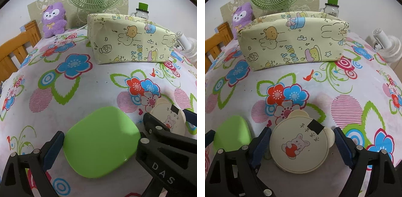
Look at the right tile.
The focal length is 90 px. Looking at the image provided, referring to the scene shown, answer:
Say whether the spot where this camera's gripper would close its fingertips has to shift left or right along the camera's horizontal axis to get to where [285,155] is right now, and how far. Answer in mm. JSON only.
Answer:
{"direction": "left", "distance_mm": 22}

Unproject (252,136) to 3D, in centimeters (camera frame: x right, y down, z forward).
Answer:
(-7.5, 5.4, 11.3)

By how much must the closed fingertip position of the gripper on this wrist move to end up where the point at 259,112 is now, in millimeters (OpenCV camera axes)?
(-67, -23, 5)

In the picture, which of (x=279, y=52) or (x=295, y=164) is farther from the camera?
(x=279, y=52)

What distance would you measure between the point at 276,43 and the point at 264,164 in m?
0.184

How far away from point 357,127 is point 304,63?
158 mm

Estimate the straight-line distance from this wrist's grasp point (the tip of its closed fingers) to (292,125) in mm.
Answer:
22

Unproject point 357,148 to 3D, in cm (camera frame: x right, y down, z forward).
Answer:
(5.0, 4.5, 6.6)

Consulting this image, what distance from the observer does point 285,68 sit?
0.180m

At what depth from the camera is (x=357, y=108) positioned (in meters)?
0.135

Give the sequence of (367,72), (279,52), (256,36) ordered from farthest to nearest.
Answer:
(367,72) → (279,52) → (256,36)

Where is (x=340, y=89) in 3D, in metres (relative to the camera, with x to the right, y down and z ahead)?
(0.065, -0.017, 0.155)

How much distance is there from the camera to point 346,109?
135 mm

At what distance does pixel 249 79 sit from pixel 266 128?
121 mm

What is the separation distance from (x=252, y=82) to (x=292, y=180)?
17.9 centimetres

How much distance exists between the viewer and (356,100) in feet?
0.470

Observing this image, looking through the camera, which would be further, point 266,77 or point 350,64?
point 350,64

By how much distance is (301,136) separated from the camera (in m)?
0.105

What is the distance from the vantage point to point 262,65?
0.167 meters

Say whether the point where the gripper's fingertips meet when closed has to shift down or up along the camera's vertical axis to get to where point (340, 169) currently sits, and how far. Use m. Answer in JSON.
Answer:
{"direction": "down", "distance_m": 0.050}

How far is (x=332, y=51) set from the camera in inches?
6.46

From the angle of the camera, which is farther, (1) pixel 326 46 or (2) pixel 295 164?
(1) pixel 326 46

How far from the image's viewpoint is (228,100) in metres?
0.143

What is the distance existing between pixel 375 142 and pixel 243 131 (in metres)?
0.199

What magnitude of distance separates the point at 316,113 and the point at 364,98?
0.321 ft

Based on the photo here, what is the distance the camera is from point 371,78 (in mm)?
174

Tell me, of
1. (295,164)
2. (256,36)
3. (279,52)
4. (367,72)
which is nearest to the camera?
(295,164)
